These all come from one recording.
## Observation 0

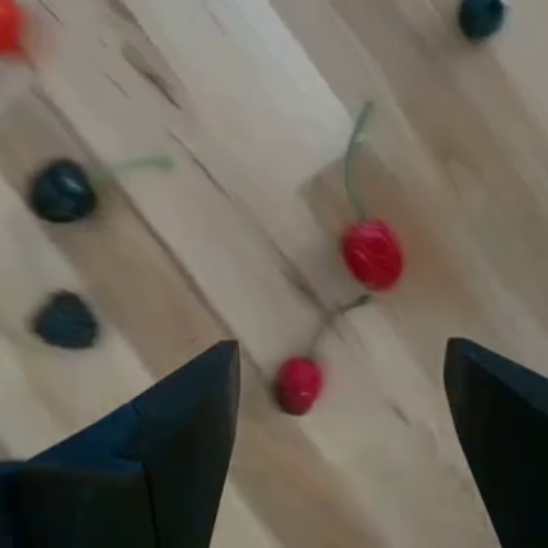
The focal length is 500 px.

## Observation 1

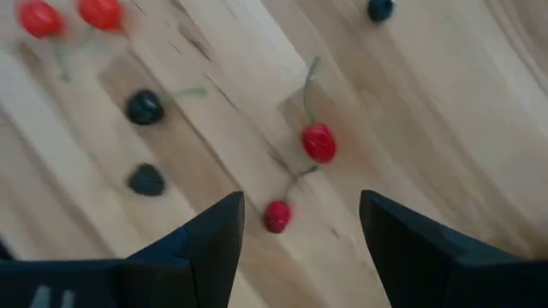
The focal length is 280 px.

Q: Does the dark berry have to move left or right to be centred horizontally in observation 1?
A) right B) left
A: A) right
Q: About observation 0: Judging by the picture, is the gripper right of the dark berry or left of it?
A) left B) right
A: B) right
